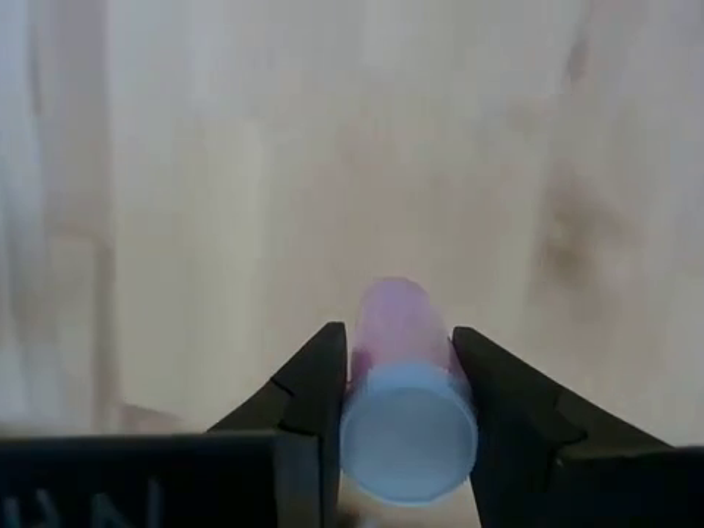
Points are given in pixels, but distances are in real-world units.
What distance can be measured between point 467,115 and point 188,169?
0.152m

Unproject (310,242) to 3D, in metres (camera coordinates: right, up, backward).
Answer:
(-0.022, 0.011, -0.257)

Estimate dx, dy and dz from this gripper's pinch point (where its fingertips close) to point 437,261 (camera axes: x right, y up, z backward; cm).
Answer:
(3.1, 2.1, -13.4)

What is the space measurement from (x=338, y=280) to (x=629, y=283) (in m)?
0.145

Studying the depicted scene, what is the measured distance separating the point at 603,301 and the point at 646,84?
0.100m

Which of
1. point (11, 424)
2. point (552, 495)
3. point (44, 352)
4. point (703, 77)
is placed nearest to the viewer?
point (552, 495)

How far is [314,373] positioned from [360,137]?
0.589 ft

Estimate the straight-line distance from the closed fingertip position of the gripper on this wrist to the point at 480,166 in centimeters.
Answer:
14.4

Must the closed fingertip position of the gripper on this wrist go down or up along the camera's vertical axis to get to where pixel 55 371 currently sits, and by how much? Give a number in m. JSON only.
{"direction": "down", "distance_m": 0.053}

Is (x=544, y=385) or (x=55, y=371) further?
(x=55, y=371)

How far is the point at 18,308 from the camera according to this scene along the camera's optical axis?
0.319 m

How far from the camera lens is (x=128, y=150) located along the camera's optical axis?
0.271 metres

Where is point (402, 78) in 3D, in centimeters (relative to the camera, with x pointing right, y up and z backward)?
(2.4, 8.9, -22.7)

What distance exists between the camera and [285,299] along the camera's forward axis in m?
0.269

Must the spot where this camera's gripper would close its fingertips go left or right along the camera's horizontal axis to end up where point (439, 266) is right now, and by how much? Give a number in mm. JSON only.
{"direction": "right", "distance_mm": 32}

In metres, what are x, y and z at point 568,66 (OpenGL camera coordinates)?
(0.096, 0.088, -0.208)

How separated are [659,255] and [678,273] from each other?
0.040ft

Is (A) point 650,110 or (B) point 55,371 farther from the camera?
(B) point 55,371

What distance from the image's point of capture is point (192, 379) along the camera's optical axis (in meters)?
0.297

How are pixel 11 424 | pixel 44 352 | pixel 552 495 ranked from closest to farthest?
pixel 552 495 < pixel 44 352 < pixel 11 424

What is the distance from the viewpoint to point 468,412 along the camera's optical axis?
80mm

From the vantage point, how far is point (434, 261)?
0.799 ft

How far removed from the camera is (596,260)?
0.224 metres

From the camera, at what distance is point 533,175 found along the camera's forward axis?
0.222 meters

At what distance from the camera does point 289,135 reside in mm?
247

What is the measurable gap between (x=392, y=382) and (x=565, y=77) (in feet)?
0.616

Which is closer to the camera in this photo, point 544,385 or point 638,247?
point 544,385
